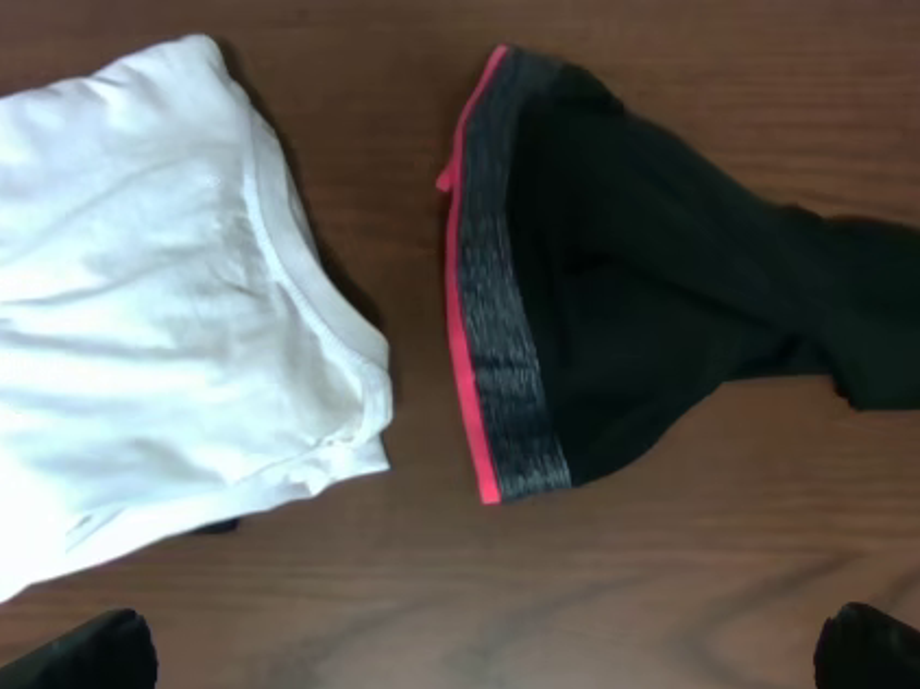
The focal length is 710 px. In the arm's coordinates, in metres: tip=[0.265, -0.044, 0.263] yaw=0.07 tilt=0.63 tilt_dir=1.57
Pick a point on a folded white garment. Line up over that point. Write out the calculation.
Folded white garment: at (94, 328)
Going straight down, the gripper lands at: (457, 547)
Offset right in the picture ≈ -0.157 m
Offset up in the picture ≈ 0.094 m
Picture right, in the arm's axes = (cos(yaw), sin(yaw)) = (cos(0.07), sin(0.07)) = (0.998, 0.070)
Picture up, in the arm's axes = (-sin(yaw), cos(yaw)) = (-0.070, 0.998)
Move = offset right * picture right + offset up * picture up = -0.157 * (0.998, 0.070) + 0.094 * (-0.070, 0.998) = (-0.163, 0.083) m
Target = tip + move = (0.265, -0.044) + (-0.163, 0.083) = (0.102, 0.039) m
Length of the move = sqrt((-0.163)^2 + 0.083^2) = 0.183 m
Lined up already (within 0.02 m)? 0.183 >= 0.02, so no
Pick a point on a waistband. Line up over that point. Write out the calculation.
Waistband: at (495, 328)
Going straight down, the gripper lands at: (457, 547)
Offset right in the picture ≈ 0.018 m
Offset up in the picture ≈ 0.111 m
Picture right, in the arm's axes = (cos(yaw), sin(yaw)) = (cos(0.07), sin(0.07)) = (0.998, 0.070)
Picture up, in the arm's axes = (-sin(yaw), cos(yaw)) = (-0.070, 0.998)
Move = offset right * picture right + offset up * picture up = 0.018 * (0.998, 0.070) + 0.111 * (-0.070, 0.998) = (0.010, 0.112) m
Target = tip + move = (0.265, -0.044) + (0.010, 0.112) = (0.275, 0.068) m
Length of the move = sqrt(0.010^2 + 0.112^2) = 0.112 m
Lined up already (within 0.02 m)? 0.112 >= 0.02, so no
